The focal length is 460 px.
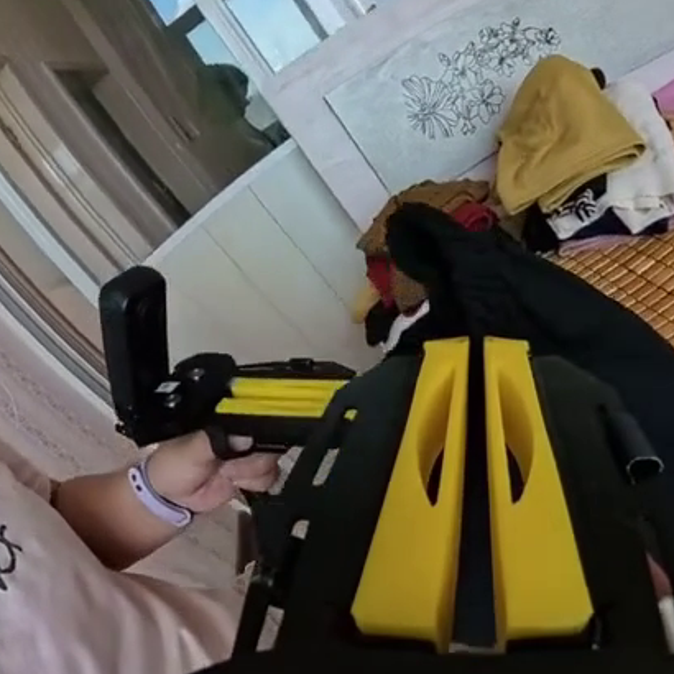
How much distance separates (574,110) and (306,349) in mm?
960

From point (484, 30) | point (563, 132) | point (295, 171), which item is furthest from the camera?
point (295, 171)

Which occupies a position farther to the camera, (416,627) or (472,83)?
(472,83)

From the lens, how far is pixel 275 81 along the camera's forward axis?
0.933m

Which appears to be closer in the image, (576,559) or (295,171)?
(576,559)

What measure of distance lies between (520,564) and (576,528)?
0.038ft

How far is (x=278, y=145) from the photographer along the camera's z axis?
1.109 metres

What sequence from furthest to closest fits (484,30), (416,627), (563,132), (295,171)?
1. (295,171)
2. (484,30)
3. (563,132)
4. (416,627)

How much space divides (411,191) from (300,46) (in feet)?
1.643

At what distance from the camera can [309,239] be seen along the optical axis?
1.204 m

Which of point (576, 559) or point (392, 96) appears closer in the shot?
point (576, 559)

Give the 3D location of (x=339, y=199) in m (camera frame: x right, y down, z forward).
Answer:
(-0.003, -0.310, 1.040)

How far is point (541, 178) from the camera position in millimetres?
626

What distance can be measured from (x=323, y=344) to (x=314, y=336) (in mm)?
35

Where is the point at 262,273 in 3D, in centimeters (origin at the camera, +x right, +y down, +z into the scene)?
(-20.5, -16.7, 125.6)

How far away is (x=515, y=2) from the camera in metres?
0.825

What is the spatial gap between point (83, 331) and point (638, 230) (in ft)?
4.499

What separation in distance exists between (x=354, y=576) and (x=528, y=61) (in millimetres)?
1129

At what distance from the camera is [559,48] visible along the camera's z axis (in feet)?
2.826

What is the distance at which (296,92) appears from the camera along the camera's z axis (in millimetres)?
940

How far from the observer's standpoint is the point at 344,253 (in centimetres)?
121.5

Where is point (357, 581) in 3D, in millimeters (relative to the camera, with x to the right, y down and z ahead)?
(1, 36, 65)

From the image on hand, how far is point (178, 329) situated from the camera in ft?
4.315
